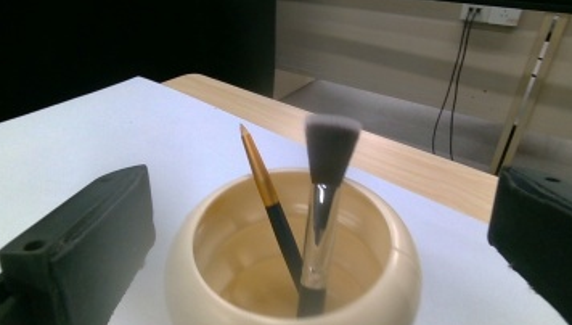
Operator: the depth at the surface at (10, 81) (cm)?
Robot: 92.1 centimeters
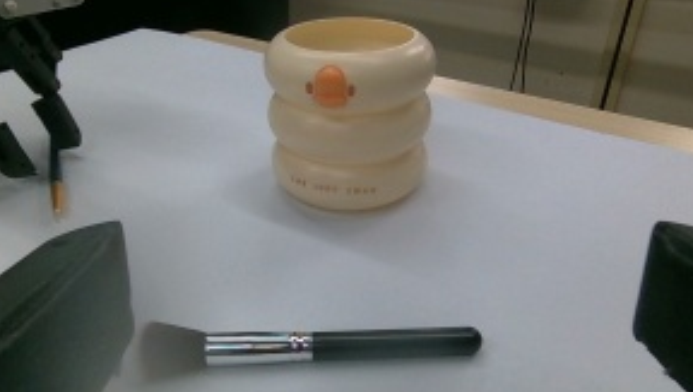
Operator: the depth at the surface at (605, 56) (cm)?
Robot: 141.2 centimeters
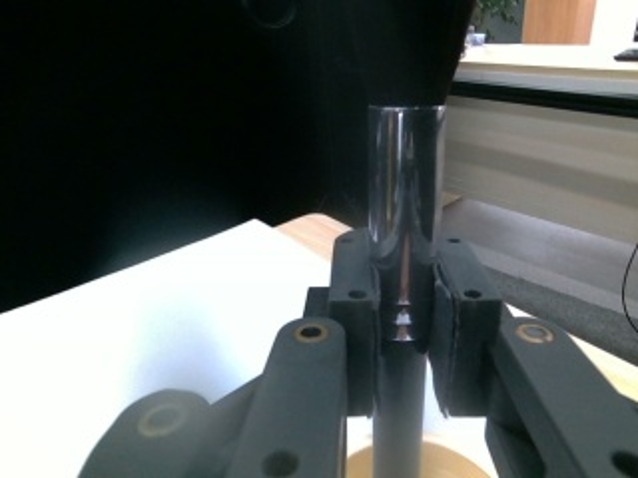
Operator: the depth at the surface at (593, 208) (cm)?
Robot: 124.3 centimeters
